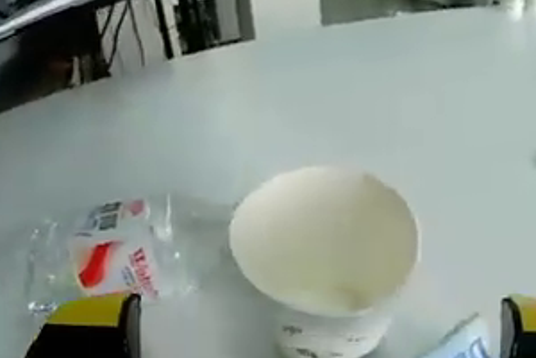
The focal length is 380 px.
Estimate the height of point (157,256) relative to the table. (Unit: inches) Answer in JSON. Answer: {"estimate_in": 1.7}
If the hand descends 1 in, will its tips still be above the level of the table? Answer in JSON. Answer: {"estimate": true}
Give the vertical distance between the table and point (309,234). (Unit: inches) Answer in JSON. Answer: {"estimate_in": 2.3}
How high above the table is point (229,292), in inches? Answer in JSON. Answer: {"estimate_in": 0.0}
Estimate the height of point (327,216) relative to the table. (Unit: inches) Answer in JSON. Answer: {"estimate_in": 2.5}
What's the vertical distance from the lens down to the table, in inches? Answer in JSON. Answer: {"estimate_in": 7.0}
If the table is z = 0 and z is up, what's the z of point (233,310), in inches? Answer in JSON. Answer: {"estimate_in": 0.0}
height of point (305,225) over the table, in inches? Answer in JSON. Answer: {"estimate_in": 2.5}
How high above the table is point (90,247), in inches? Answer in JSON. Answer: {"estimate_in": 2.1}
